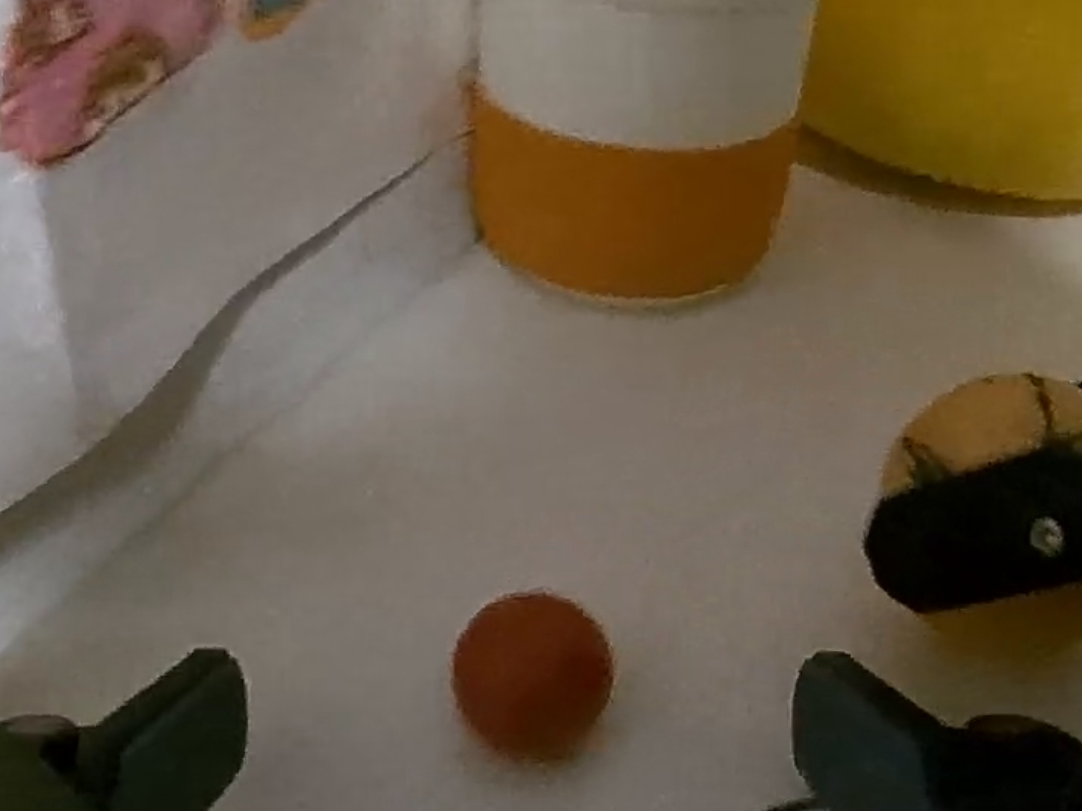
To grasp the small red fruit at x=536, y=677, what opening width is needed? Just about 0.024 m.
